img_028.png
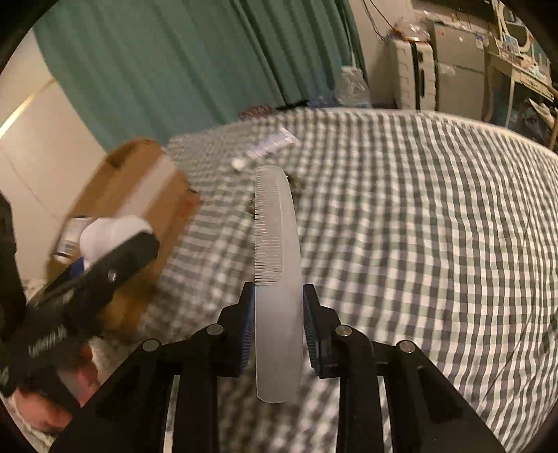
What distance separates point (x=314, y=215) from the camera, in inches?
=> 9.9 inches
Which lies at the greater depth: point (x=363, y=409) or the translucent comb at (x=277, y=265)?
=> the translucent comb at (x=277, y=265)
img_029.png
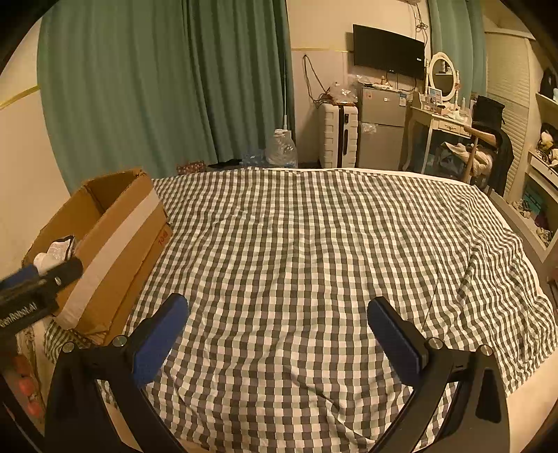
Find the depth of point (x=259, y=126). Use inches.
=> 74.4 inches
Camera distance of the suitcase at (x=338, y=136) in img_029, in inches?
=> 58.6 inches
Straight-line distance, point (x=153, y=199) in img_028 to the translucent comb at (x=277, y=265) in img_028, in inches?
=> 8.6 inches
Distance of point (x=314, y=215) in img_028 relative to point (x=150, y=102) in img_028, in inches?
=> 41.4 inches
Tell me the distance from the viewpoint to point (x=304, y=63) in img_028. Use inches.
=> 56.3 inches
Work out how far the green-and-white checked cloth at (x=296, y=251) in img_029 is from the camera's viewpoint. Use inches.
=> 13.3 inches
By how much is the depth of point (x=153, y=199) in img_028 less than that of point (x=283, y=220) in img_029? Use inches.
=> 5.6 inches
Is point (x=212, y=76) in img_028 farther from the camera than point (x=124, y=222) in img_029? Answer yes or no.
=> yes
